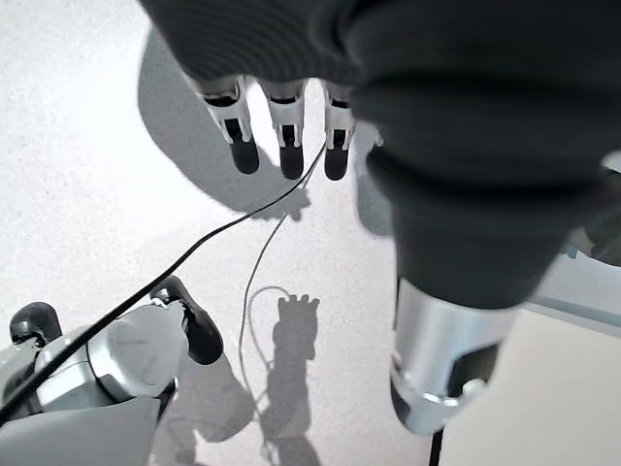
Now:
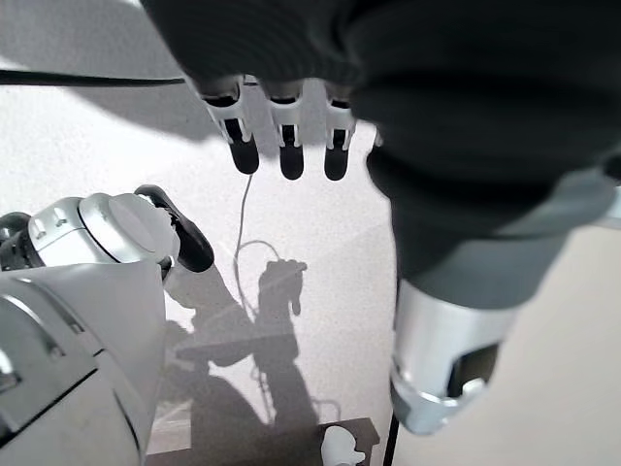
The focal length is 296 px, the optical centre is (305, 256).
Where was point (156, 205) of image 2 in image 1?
[170, 299]
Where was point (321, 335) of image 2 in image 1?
[336, 438]
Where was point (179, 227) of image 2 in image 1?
[191, 320]
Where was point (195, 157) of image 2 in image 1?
[214, 248]
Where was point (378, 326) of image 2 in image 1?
[402, 429]
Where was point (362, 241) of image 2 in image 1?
[381, 331]
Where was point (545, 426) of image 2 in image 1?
out of view
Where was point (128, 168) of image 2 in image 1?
[150, 259]
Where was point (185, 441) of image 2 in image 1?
out of view
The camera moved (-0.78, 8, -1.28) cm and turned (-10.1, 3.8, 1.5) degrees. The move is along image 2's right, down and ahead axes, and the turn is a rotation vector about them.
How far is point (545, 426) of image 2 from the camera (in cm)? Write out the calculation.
Match in image 1: out of view, so can't triangulate
Estimated depth ≈ 51.7 cm
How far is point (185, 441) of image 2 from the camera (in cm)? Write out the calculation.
Match in image 1: out of view, so can't triangulate
Estimated depth ≈ 70.3 cm
